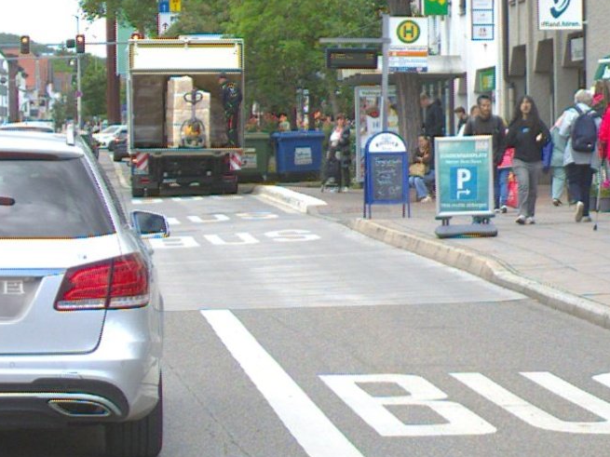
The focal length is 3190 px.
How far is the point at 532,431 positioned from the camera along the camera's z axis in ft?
51.6

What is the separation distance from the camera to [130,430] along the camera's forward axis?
522 inches

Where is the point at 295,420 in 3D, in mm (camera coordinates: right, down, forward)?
(-47, 969, 16262)

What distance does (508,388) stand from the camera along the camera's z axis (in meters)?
18.4

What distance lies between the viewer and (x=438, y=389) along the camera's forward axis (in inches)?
715

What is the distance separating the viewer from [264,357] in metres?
20.6

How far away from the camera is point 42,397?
506 inches

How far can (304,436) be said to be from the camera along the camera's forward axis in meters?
15.5

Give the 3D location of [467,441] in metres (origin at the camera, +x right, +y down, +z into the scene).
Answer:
(0.78, 1.01, 15.17)

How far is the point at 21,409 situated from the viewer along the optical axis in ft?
42.2

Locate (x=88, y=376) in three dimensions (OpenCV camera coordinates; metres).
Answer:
(-0.87, 0.59, 12.85)

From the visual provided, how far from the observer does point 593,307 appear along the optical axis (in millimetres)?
25331
